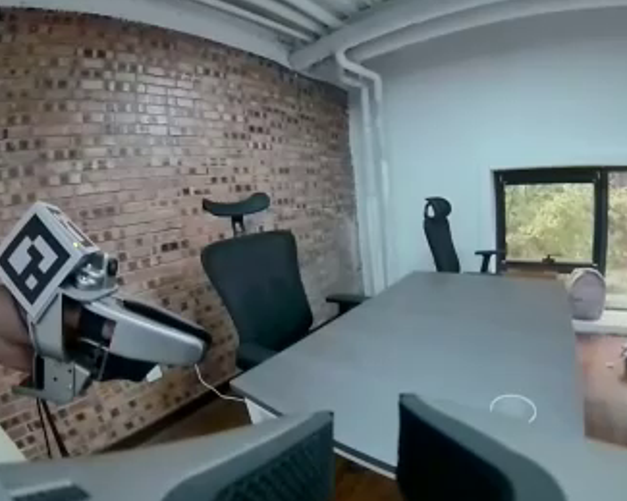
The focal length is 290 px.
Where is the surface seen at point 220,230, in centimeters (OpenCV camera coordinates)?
(-52.9, -11.5, 166.5)

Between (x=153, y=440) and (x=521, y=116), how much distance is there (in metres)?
2.995

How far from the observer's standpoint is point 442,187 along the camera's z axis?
2072 mm

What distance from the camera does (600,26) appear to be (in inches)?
41.60

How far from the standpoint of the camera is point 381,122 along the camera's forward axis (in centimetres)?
214.7

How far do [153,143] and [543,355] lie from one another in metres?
1.761

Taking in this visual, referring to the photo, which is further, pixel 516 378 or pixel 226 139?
pixel 226 139

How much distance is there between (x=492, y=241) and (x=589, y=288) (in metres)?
0.792

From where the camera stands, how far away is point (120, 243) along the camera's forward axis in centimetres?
127.4

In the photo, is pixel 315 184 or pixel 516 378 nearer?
pixel 516 378

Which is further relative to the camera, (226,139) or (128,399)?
(226,139)

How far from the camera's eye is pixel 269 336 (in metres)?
1.174

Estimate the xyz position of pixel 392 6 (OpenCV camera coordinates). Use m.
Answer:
(0.420, -1.514, 1.441)

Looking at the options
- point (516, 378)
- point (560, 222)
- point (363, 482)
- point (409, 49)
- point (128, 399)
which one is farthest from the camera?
point (409, 49)

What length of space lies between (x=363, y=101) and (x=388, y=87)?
10.94 inches

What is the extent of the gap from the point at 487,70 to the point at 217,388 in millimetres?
2785

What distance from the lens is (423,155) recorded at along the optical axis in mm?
2117

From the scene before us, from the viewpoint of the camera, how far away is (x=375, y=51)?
5.818 feet

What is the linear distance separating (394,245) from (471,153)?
985 mm

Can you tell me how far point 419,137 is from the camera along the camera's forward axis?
2.107m

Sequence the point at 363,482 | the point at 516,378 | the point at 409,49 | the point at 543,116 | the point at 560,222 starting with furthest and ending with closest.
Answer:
1. the point at 409,49
2. the point at 560,222
3. the point at 543,116
4. the point at 363,482
5. the point at 516,378

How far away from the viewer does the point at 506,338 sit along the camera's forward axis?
656 mm

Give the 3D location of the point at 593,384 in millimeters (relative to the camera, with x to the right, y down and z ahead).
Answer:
(1458, 733, 1018)
